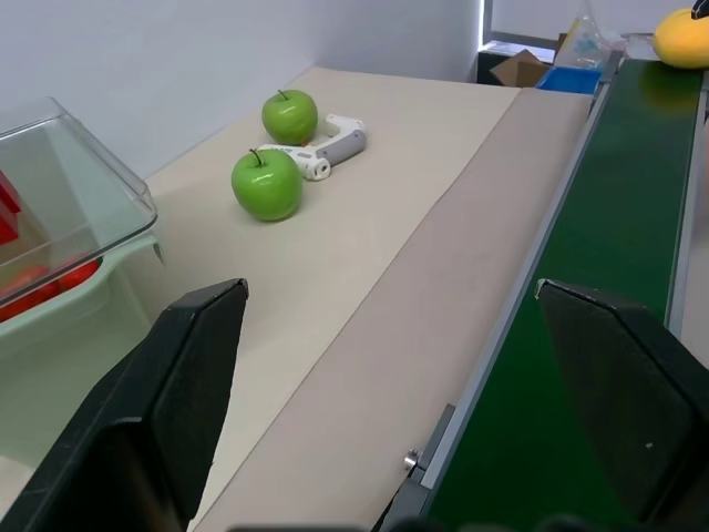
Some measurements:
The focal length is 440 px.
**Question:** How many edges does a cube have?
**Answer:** Twelve edges

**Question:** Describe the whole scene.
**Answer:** Two black gripper fingers reach in over a light-coloured table, where two green apples sit next to a white and grey device. On the left is a pale green container holding red items, with a clear plastic bin above it. A green conveyor belt runs along the right, with a yellow item at its far end and a cardboard box and a blue container in the background.

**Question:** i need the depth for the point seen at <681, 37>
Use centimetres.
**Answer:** About 47.5 centimeters.

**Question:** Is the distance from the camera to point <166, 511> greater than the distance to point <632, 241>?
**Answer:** No

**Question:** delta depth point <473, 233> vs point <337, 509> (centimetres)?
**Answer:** Point <473, 233> is 16.7 centimeters farther back.

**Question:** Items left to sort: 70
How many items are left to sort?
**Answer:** There are 70 items left to sort.

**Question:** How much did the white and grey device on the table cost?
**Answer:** The photo can't tell us that.

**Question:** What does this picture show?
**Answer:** It shows a robot gripper's view of a pale work surface with two green apples and a white and grey device, beside a green conveyor belt.

